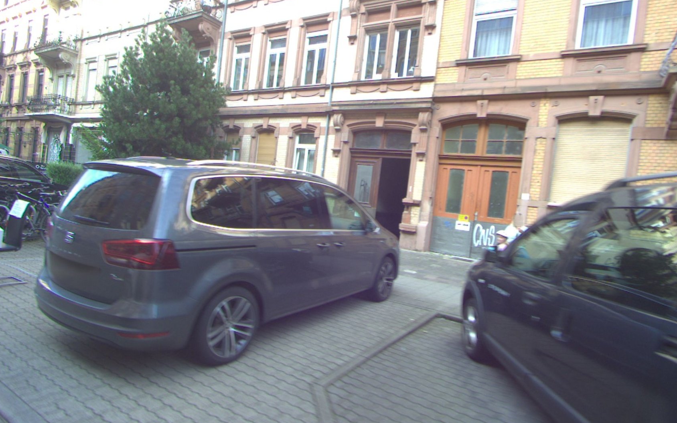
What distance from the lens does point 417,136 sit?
11926 mm

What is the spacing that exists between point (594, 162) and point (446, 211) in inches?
155

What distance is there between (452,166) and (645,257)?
9931 mm

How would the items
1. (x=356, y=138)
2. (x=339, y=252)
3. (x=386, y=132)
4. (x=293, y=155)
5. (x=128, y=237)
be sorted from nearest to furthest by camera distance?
(x=128, y=237) → (x=339, y=252) → (x=386, y=132) → (x=356, y=138) → (x=293, y=155)

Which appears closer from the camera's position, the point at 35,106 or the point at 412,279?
the point at 412,279

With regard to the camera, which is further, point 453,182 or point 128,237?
point 453,182

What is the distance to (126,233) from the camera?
2.85m

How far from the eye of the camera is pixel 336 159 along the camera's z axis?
13548mm

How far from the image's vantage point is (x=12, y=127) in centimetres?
2909

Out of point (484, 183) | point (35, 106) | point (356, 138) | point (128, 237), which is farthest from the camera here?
point (35, 106)

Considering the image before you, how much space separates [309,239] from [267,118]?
12227 mm

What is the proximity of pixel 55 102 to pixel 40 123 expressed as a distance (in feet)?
7.26

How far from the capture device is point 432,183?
38.6 feet

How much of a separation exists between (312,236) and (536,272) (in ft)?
7.08

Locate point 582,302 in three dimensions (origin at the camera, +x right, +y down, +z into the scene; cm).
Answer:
(142, 51, 225)

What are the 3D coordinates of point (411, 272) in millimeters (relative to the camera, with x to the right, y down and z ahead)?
(1592, 1276, 8585)

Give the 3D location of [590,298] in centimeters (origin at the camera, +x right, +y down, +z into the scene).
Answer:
(141, 47, 216)

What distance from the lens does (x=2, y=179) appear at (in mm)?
8501

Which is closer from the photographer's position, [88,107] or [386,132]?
[386,132]

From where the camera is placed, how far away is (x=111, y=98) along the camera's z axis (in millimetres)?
13487

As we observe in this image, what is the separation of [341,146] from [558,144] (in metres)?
6.55

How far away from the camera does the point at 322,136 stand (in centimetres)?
1407

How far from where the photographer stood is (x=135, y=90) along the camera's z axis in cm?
1333
